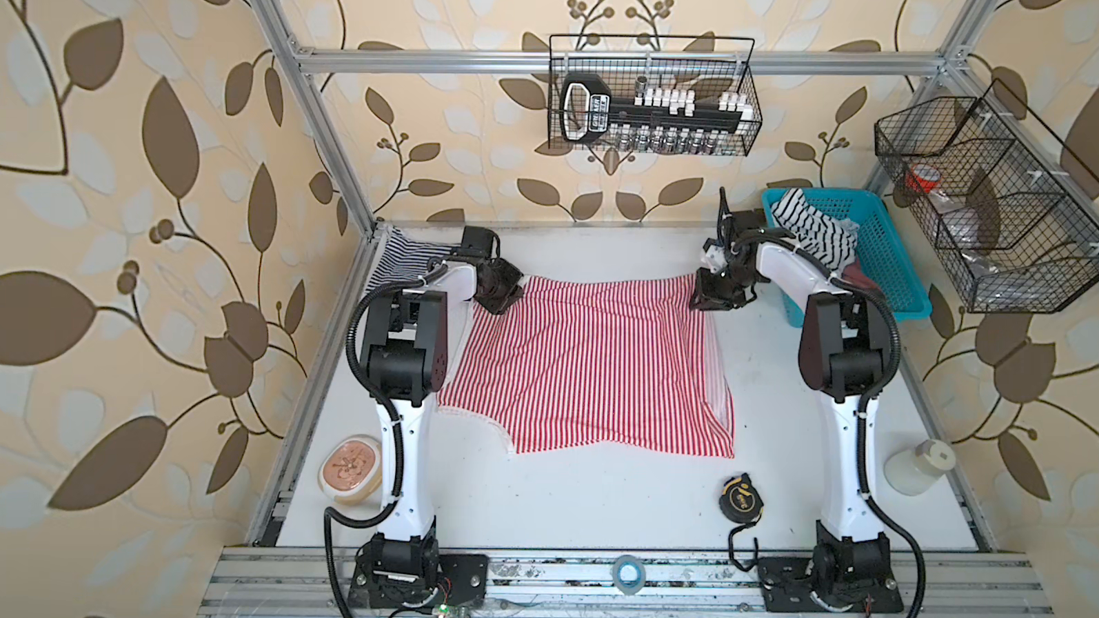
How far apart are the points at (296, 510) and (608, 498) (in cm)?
51.5
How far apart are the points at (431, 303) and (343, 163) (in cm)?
64.9
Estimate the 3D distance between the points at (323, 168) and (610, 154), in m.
0.619
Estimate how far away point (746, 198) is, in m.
1.202
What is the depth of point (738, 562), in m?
0.777
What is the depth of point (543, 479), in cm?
86.2
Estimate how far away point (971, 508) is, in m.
0.876
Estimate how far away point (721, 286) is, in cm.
94.5
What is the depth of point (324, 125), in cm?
103.2
